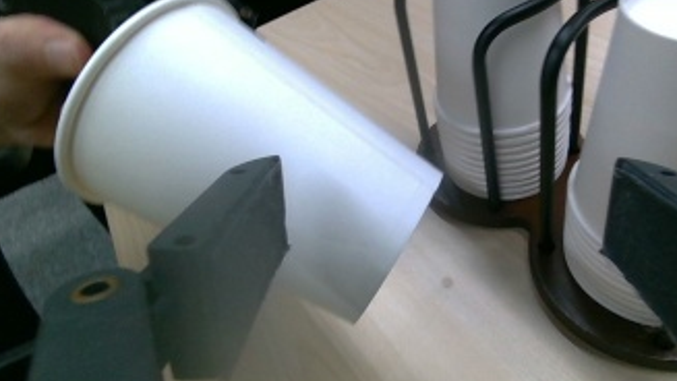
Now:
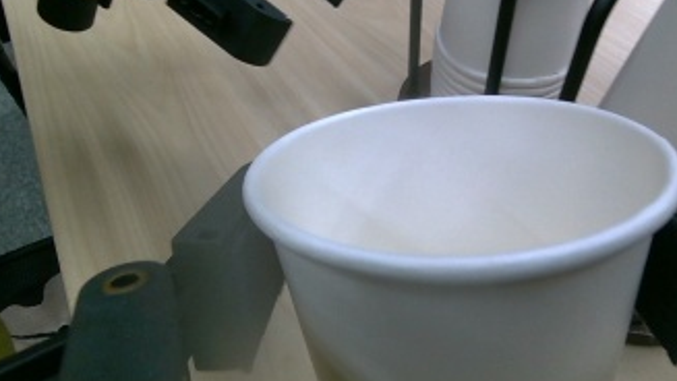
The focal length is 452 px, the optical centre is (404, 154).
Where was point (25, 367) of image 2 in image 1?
on the gripper
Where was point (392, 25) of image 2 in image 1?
[406, 89]
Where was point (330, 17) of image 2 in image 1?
[350, 91]
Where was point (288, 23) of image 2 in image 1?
moved
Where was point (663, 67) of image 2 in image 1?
[615, 109]
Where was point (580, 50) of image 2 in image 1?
[544, 104]
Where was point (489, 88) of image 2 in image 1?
[483, 142]
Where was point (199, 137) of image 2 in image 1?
hidden
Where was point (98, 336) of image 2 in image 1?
on the gripper
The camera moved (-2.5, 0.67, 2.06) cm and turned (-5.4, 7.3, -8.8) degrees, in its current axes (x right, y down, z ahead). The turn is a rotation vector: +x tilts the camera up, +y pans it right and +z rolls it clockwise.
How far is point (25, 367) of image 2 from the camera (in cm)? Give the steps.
In image 1: it moves with the camera, so can't triangulate
Depth by eye ≈ 5.7 cm
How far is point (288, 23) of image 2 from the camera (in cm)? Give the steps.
In image 1: it moved, so can't triangulate
Depth by eye ≈ 15.3 cm
